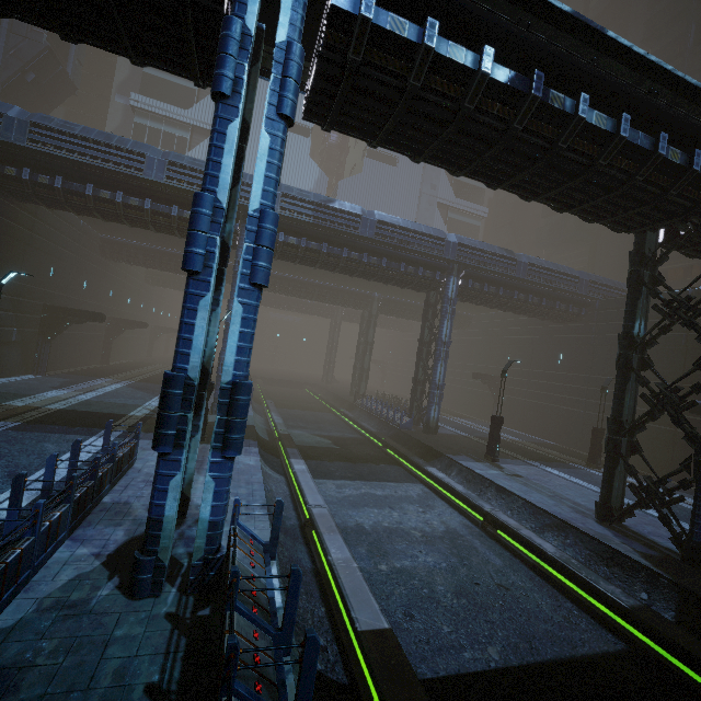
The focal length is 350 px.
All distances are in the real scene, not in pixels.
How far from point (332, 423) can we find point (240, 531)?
22.1 metres

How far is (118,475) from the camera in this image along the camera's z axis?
973cm

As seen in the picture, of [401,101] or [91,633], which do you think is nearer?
[91,633]

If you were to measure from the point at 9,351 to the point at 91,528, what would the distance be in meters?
21.4

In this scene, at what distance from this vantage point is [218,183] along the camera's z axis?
587 centimetres

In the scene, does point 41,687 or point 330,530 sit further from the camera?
point 330,530

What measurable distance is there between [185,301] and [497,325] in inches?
1470

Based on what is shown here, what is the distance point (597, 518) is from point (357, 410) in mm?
22069

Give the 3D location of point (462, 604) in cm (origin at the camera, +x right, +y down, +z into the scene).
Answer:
(272, 614, 848)

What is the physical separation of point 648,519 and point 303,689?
15566 millimetres

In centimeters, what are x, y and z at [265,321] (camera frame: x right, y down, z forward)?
(-1891, -646, 7806)

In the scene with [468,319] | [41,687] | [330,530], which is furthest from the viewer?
[468,319]

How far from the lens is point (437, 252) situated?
2350 centimetres

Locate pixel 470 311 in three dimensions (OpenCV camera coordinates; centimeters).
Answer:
(1414, -458, 4131)

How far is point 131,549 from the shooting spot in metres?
6.91

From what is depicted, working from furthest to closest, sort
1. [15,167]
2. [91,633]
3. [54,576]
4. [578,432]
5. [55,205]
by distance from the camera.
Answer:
1. [578,432]
2. [55,205]
3. [15,167]
4. [54,576]
5. [91,633]

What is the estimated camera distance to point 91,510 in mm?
8023

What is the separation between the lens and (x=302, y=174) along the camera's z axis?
152ft

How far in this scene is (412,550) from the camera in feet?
34.9

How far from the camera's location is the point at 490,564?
34.4ft

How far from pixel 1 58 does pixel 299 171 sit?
2931 cm

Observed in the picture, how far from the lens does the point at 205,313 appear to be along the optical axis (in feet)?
19.2

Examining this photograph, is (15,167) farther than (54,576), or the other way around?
(15,167)
